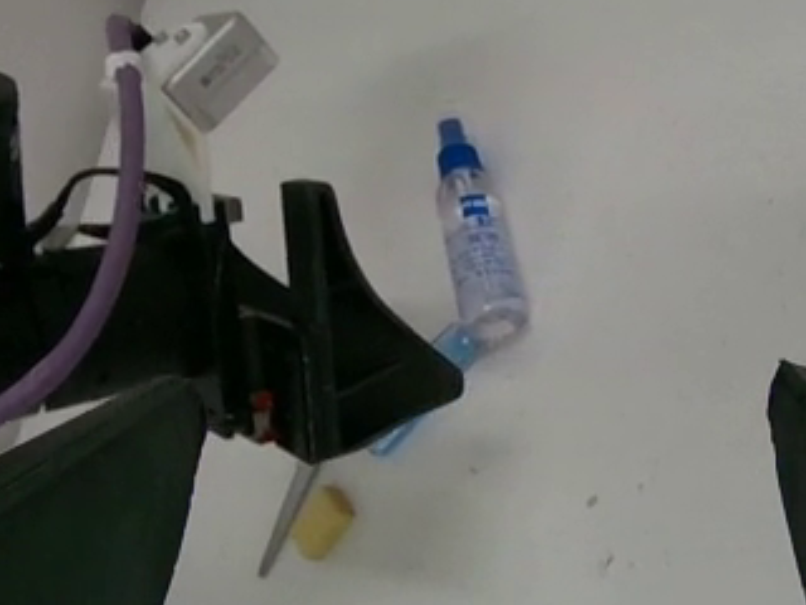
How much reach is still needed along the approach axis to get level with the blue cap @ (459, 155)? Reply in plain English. The axial distance from the jaws to the blue cap @ (459, 155) is 296 millimetres.
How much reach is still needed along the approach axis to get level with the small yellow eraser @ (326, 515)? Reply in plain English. The axial distance from the jaws to the small yellow eraser @ (326, 515) is 148 millimetres.
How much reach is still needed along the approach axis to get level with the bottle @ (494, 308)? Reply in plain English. The axial distance from the jaws to the bottle @ (494, 308) is 204 millimetres.
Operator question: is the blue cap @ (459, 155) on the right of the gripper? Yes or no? no
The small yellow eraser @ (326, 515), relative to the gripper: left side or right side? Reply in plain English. In this image, the small yellow eraser @ (326, 515) sits on the gripper's left.
